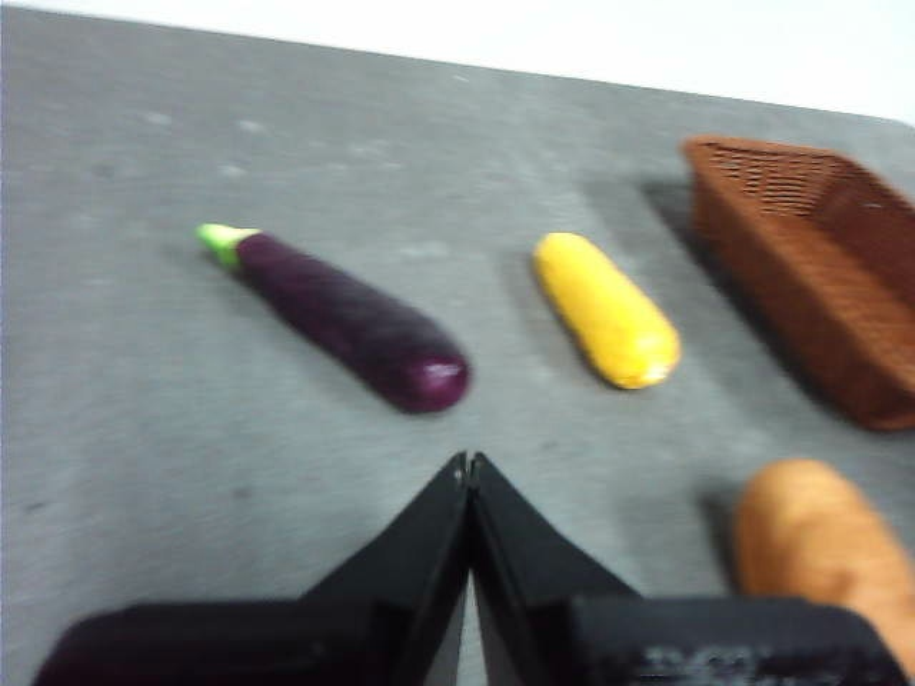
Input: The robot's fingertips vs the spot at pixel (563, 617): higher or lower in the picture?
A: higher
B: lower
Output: A
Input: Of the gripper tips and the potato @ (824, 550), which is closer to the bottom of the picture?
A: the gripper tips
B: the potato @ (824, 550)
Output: B
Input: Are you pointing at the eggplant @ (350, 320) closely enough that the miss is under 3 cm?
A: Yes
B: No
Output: B
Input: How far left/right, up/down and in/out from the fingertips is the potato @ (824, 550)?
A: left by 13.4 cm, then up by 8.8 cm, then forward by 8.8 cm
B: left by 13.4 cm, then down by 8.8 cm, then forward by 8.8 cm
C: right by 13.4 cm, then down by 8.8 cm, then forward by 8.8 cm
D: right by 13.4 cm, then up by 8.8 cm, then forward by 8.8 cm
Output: C
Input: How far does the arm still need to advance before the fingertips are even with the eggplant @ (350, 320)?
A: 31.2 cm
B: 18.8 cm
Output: B
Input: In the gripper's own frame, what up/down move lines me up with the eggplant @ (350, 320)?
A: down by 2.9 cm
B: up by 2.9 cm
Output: A
